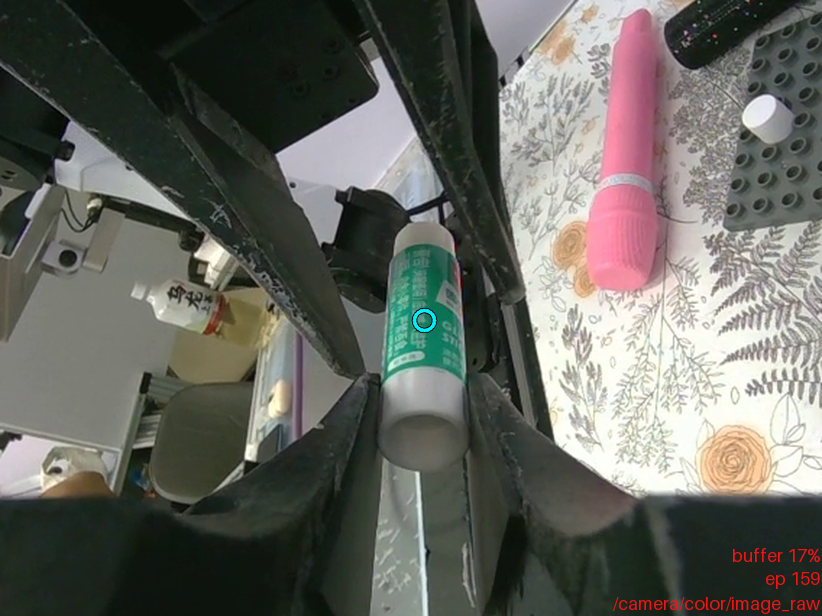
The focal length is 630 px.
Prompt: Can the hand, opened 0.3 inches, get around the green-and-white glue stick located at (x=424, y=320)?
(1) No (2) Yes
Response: (1)

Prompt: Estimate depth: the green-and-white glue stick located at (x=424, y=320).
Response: 6 inches

